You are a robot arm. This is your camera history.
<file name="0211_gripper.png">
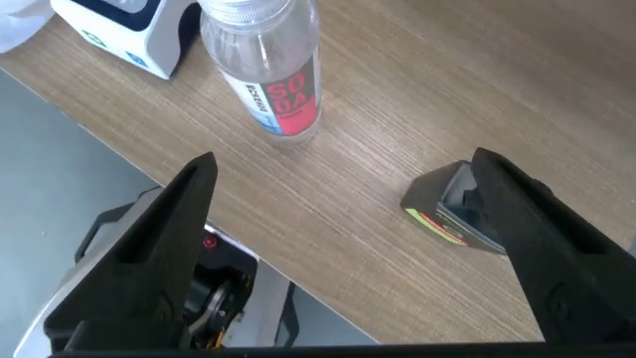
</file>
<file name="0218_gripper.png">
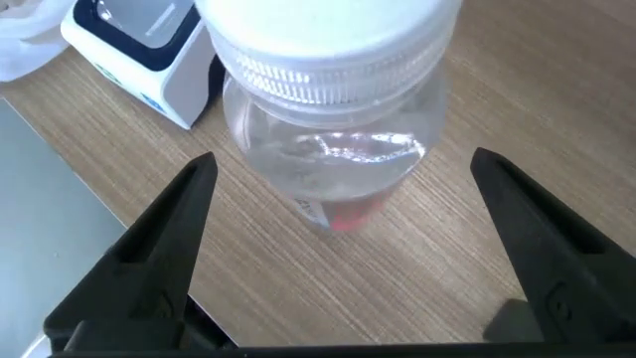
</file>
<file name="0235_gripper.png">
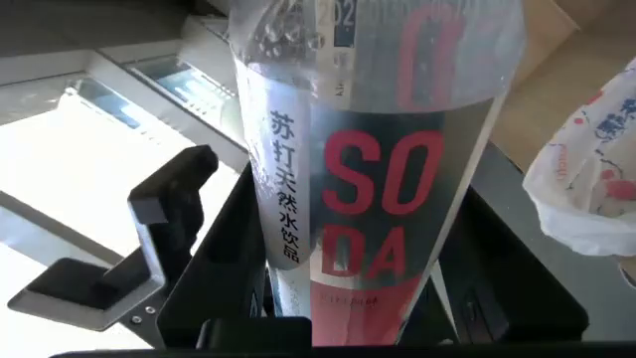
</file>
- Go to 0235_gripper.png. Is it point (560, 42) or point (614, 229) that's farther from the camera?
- Farther: point (560, 42)
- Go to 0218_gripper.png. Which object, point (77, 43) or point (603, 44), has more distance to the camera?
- The farther one is point (603, 44).
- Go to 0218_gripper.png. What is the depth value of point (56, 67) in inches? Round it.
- It's about 11 in away.
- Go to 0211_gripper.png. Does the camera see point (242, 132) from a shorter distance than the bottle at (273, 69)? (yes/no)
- No
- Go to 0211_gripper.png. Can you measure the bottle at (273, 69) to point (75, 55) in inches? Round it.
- approx 11 in
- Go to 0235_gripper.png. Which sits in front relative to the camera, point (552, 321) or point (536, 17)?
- Point (552, 321) is closer to the camera.
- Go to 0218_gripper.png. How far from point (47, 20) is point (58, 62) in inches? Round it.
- They're about 2 in apart.
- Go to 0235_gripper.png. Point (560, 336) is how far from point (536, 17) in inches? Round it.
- Somewhere around 40 in.
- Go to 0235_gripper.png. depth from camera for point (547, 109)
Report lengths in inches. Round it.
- About 30 in from the camera.
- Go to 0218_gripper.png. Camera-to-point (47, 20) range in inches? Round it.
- About 9 in from the camera.
